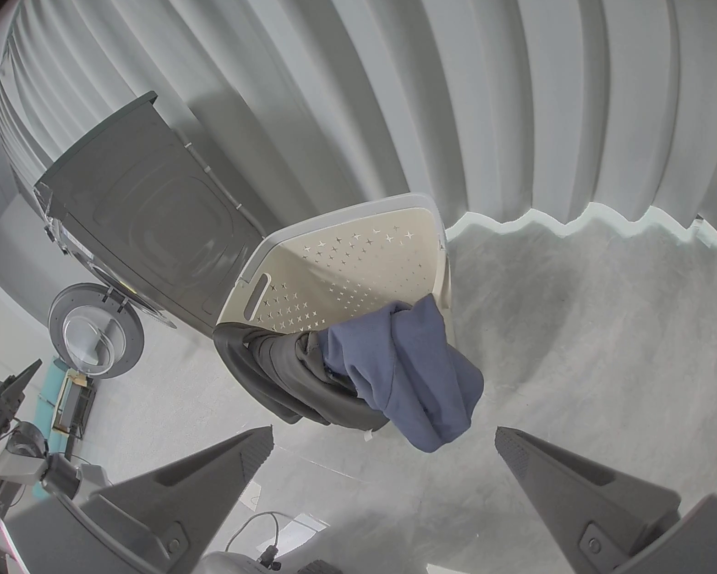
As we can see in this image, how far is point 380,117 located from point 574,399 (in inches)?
32.79

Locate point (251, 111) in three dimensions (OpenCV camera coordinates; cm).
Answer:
(-31.7, -51.4, 58.5)

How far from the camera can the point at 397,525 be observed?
334 mm

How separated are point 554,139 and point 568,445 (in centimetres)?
70.8

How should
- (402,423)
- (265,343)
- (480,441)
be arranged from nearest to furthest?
(402,423) → (265,343) → (480,441)

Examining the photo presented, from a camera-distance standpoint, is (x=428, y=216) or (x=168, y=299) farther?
(x=168, y=299)

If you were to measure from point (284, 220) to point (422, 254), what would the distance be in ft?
2.27

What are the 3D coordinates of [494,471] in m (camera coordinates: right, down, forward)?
(0.254, 0.350, 0.328)

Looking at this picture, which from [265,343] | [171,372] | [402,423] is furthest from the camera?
[171,372]

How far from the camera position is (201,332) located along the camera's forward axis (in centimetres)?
61.2

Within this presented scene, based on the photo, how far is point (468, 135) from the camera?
1.785 ft

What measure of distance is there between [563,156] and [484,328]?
0.50 meters

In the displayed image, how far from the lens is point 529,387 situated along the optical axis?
39.5cm

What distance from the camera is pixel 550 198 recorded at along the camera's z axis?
559 millimetres

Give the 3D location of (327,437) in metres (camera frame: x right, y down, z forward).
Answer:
(-0.083, 0.372, 0.523)

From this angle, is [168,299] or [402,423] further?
[168,299]

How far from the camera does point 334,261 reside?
0.52 metres

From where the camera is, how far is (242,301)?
0.44 meters

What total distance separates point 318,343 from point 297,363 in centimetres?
3.7

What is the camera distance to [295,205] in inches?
36.02

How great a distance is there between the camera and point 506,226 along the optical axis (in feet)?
2.22

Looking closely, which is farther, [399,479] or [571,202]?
[571,202]

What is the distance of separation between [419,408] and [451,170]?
65.0cm
